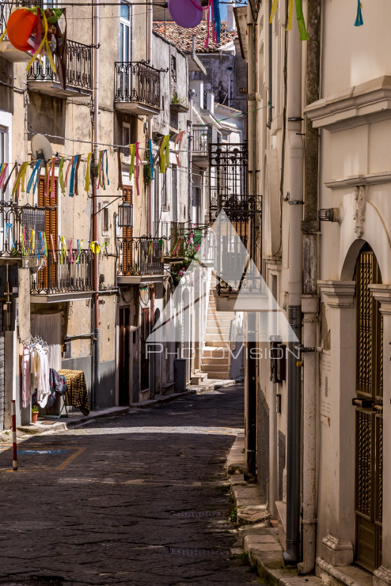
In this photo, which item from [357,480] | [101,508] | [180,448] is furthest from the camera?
[180,448]

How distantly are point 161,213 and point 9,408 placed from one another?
14.0 metres

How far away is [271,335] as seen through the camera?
456 inches

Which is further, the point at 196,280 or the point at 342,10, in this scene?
the point at 196,280

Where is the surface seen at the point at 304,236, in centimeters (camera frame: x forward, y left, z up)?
(943, -91, 47)

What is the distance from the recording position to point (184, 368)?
125 feet

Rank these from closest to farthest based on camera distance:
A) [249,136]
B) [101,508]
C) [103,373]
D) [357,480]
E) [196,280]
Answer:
1. [357,480]
2. [101,508]
3. [249,136]
4. [103,373]
5. [196,280]

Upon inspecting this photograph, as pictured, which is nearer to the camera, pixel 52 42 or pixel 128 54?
pixel 52 42

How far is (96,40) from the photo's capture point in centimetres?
2920

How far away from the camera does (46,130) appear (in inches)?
1043

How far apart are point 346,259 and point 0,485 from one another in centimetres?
816

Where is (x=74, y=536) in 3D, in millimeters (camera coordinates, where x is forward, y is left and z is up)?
(11312, 1199, -2422)

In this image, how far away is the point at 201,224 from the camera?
41143 mm

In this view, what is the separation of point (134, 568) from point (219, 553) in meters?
1.15

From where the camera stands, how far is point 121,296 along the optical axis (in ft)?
104

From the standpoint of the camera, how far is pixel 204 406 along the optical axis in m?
33.1

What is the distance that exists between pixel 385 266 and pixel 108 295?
915 inches

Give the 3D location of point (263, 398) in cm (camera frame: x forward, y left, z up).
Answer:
(1429, -85, -133)

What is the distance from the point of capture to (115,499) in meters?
14.0

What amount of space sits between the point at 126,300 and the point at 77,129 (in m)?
5.83

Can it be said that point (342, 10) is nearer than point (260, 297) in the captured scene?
Yes

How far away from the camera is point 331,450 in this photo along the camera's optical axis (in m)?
8.86

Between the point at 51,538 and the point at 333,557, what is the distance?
11.6ft
